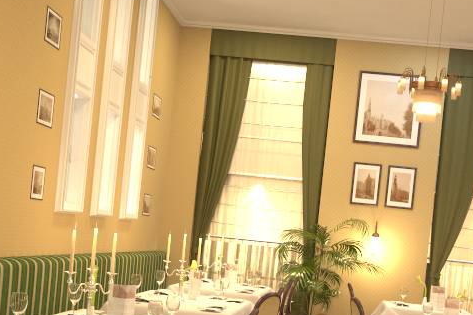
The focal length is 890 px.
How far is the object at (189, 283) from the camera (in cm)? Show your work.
Edge pixels: (195, 260), (195, 297)
True size ~ 33.3 cm
Size in pixels = 297 - 260 = 37 px
Depth = focal length * true size / size in pixels = 890 * 33.3 / 37 = 801.0 cm
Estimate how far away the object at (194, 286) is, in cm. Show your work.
Edge pixels: (195, 269), (194, 300)
True size ~ 27.9 cm
Size in pixels = sqrt((195 - 194)**2 + (300 - 269)**2) = 31 px
Depth = focal length * true size / size in pixels = 890 * 27.9 / 31 = 801.0 cm
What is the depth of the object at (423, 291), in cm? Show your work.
Edge pixels: (419, 276), (424, 301)
True size ~ 30.0 cm
Size in pixels = sqrt((424 - 419)**2 + (301 - 276)**2) = 25 px
Depth = focal length * true size / size in pixels = 890 * 30.0 / 25 = 1068.0 cm
